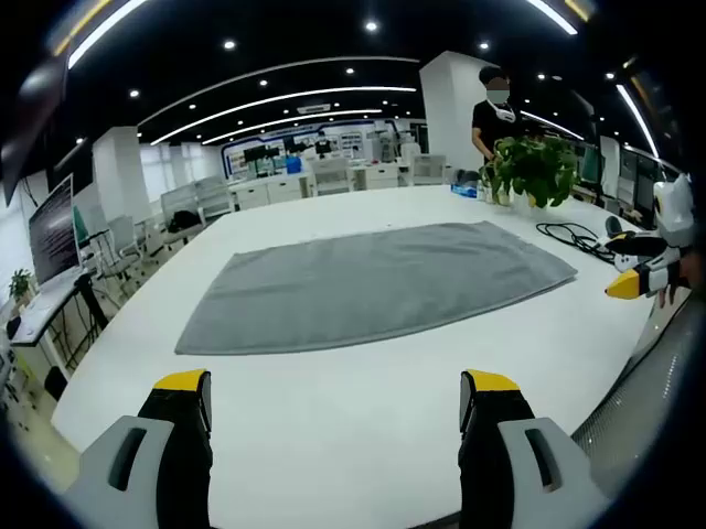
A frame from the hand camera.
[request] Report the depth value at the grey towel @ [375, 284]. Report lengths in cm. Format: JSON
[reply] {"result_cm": 37.3}
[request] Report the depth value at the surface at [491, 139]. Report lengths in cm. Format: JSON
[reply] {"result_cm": 127.8}
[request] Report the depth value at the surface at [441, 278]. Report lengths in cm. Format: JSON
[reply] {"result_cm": 36.7}
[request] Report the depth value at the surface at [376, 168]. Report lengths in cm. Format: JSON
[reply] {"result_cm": 264.4}
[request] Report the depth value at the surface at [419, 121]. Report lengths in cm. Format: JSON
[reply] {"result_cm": 530.5}
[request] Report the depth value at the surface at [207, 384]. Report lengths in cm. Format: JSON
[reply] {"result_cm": 8.7}
